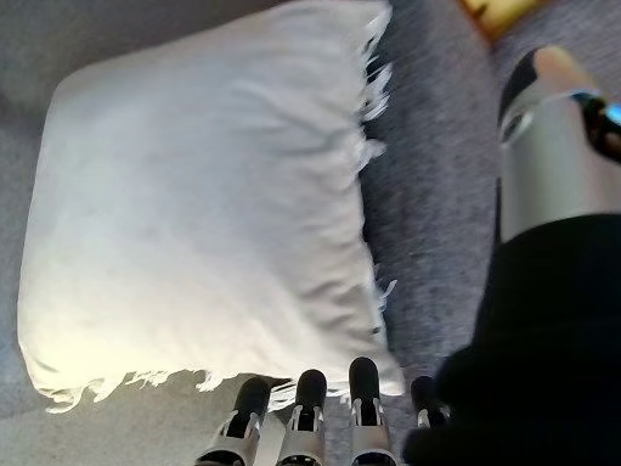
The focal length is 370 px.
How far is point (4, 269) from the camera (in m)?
0.395
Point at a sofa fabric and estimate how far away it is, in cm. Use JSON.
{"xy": [436, 211], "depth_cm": 33.4}
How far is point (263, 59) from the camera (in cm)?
30.3
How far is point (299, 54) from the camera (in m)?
0.313
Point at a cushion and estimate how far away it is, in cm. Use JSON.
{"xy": [192, 223], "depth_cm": 27.9}
